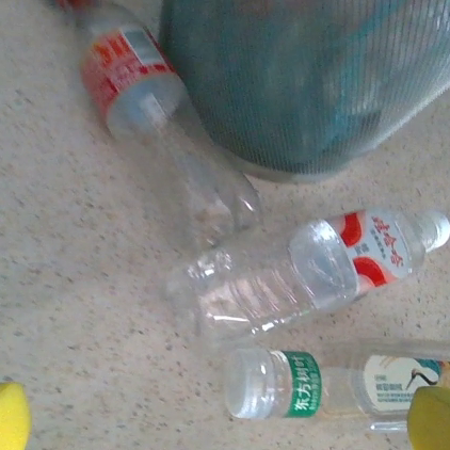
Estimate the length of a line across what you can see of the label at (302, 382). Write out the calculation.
Actual size: about 3.7 cm
Endpoints: (301, 352), (304, 416)
Size in the image = sqrt((304 - 301)^2 + (416 - 352)^2) = 64 px
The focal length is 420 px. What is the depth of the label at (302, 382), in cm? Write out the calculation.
Depth = focal length * actual size / size in the image = 420 * 3.7 / 64 = 24.3 cm
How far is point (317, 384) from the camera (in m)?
0.241
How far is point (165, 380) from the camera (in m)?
0.266
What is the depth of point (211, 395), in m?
0.271
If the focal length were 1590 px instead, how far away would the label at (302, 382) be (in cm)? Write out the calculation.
Depth = focal length * actual size / size in the image = 1590 * 3.7 / 64 = 91.9 cm
